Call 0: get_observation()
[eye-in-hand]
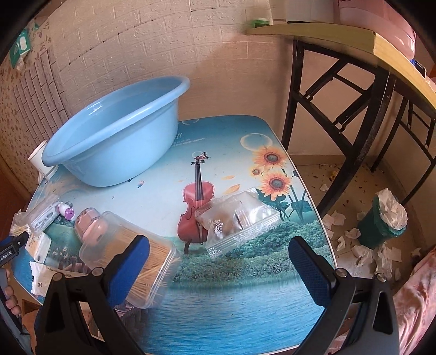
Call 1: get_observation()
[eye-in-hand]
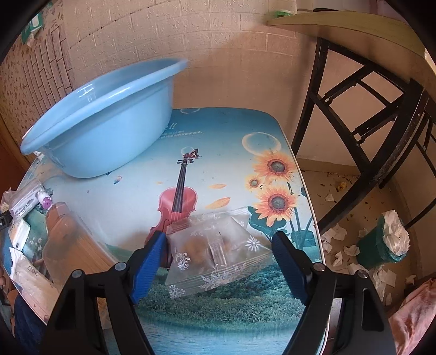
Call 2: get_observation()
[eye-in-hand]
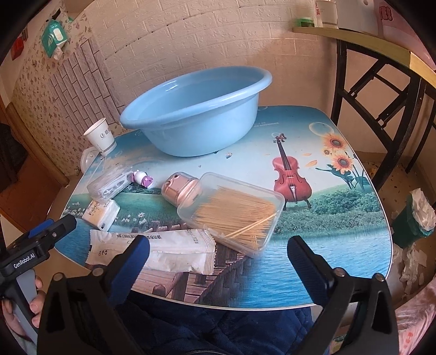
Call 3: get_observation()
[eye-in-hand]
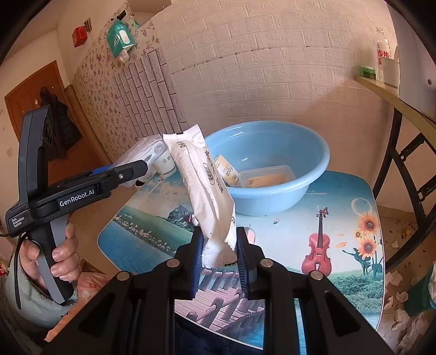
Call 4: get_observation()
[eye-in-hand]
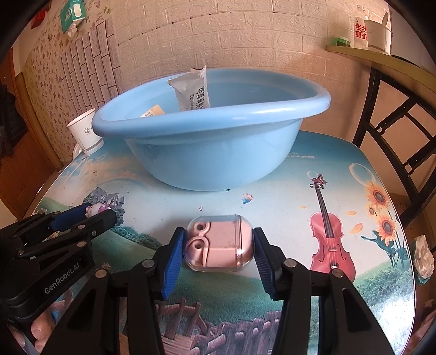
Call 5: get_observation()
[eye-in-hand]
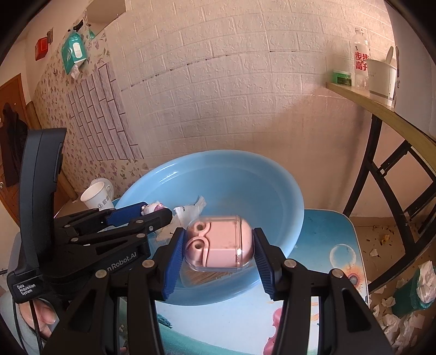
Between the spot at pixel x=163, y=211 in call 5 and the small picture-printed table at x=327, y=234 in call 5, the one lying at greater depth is the small picture-printed table at x=327, y=234 in call 5.
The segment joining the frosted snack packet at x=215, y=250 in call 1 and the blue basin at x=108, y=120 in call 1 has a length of 0.139 m.
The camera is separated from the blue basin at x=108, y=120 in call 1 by 0.113 m.
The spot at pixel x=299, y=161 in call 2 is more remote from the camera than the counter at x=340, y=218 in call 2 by 0.065 m.
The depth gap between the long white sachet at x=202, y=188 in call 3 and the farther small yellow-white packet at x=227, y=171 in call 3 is 0.208 m.
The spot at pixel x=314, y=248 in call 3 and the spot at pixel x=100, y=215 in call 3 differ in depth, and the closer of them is the spot at pixel x=314, y=248 in call 3.
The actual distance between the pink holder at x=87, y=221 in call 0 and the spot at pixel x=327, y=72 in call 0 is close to 0.688 m.
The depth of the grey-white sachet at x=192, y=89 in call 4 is 0.118 m.
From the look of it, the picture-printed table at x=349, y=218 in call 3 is 0.222 m from the camera.
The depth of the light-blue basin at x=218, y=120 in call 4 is 0.070 m.
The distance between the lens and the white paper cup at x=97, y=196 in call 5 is 0.298 m.
